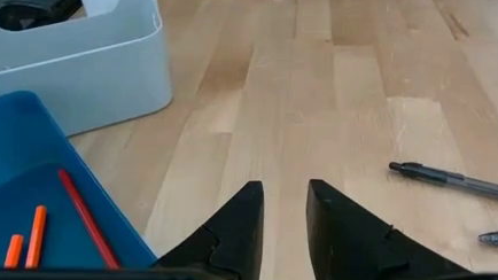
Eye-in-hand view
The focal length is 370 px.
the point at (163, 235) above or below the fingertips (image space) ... below
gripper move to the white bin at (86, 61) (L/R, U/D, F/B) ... 14.5 centimetres left; 0.9 centimetres up; 20.5 centimetres forward
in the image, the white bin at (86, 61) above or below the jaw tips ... above
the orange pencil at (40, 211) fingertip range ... 23.3 centimetres
